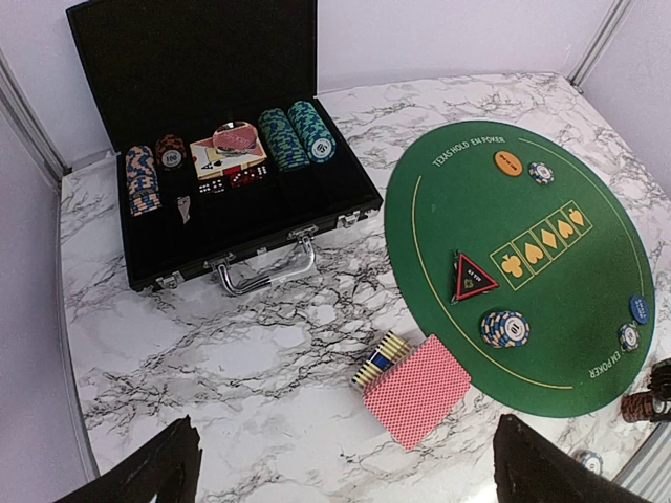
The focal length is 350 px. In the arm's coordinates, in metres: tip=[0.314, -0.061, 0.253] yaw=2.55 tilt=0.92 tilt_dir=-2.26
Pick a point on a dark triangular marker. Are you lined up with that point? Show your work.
Dark triangular marker: at (474, 282)
Spot straight below the gripper: (314, 433)
Offset right in the image ≈ 0.181 m
Offset up in the image ≈ 0.160 m
Image right, in the arm's axes = (cos(yaw), sin(yaw)) = (cos(2.55), sin(2.55)) = (-0.830, 0.558)
Image up, in the arm's axes = (-sin(yaw), cos(yaw)) = (-0.558, -0.830)
Move = offset right · image right + offset up · image up = 0.181 · (-0.830, 0.558) + 0.160 · (-0.558, -0.830) = (-0.240, -0.032) m
Target = tip + move = (0.314, -0.061) + (-0.240, -0.032) = (0.074, -0.093) m
Length of the move = √((-0.240)² + (-0.032)²) = 0.242 m
Lined up (within 0.02 m)? 0.242 ≥ 0.02, so no
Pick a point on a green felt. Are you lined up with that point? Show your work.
Green felt: at (472, 209)
Spot straight below the gripper: (314, 433)
Offset right in the image ≈ 0.205 m
Offset up in the image ≈ 0.272 m
Image right, in the arm's axes = (cos(yaw), sin(yaw)) = (cos(2.55), sin(2.55)) = (-0.830, 0.558)
Image up, in the arm's axes = (-sin(yaw), cos(yaw)) = (-0.558, -0.830)
Move = offset right · image right + offset up · image up = 0.205 · (-0.830, 0.558) + 0.272 · (-0.558, -0.830) = (-0.322, -0.111) m
Target = tip + move = (0.314, -0.061) + (-0.322, -0.111) = (-0.008, -0.172) m
Length of the move = √((-0.322)² + (-0.111)²) = 0.341 m
Lined up (within 0.02 m)? 0.341 ≥ 0.02, so no
